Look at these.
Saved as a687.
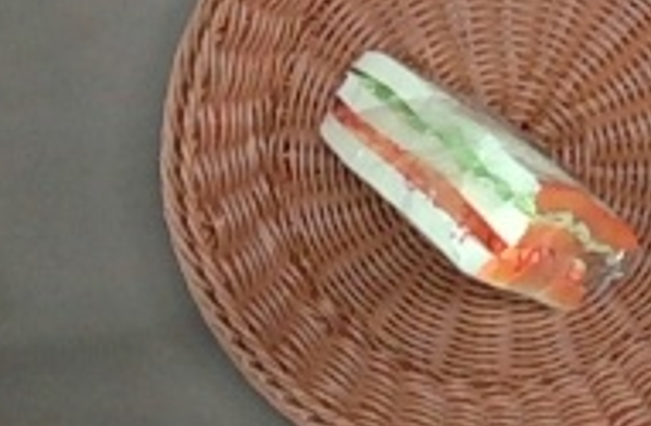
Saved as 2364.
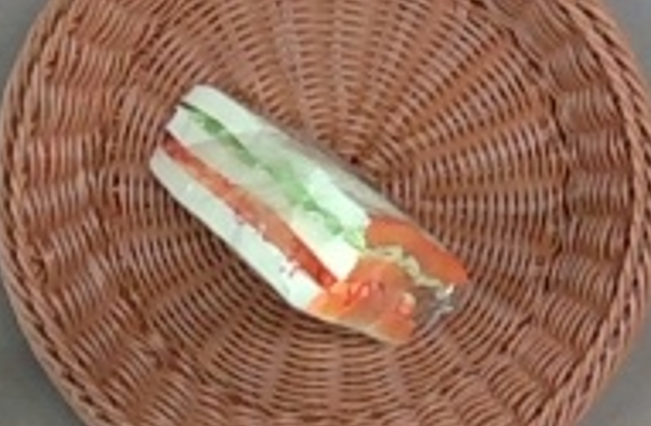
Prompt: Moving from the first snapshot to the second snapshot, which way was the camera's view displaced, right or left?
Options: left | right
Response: right

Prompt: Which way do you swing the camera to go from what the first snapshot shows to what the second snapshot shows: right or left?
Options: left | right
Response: right

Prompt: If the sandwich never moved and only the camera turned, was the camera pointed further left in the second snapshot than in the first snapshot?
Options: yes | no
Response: no

